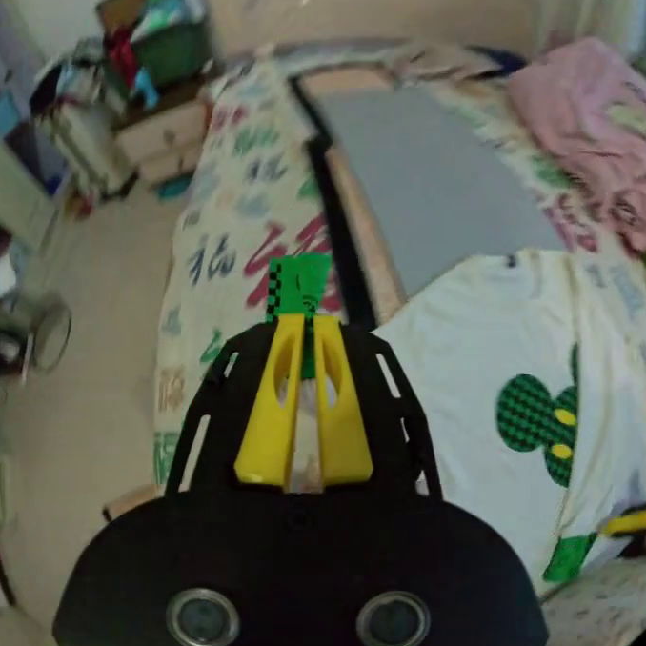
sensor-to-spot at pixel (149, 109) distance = 112 centimetres
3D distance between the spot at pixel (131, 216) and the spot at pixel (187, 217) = 155 centimetres
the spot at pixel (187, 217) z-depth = 71 centimetres
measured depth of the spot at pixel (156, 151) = 133 centimetres
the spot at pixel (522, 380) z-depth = 45 centimetres
